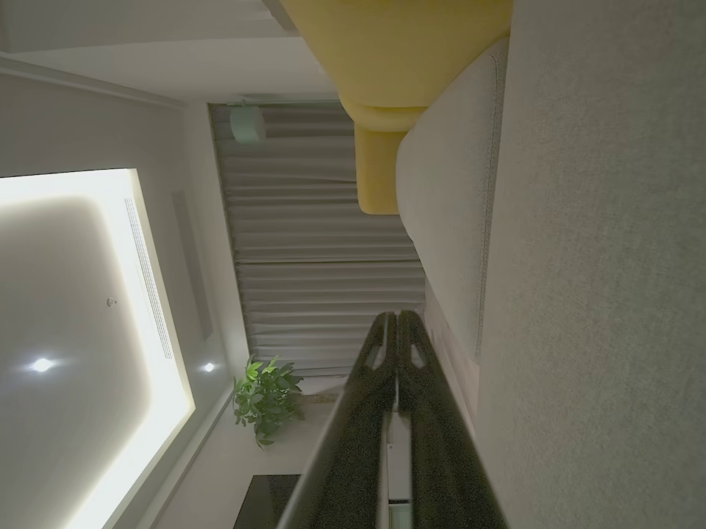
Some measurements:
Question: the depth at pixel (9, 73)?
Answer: around 197.7 cm

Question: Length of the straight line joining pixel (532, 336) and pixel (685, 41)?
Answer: around 19.2 cm

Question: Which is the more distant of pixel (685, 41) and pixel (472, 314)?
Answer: pixel (472, 314)

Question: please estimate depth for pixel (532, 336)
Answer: around 25.8 cm

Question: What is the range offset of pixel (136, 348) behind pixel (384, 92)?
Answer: around 181.9 cm

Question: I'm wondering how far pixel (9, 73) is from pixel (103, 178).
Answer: around 82.7 cm

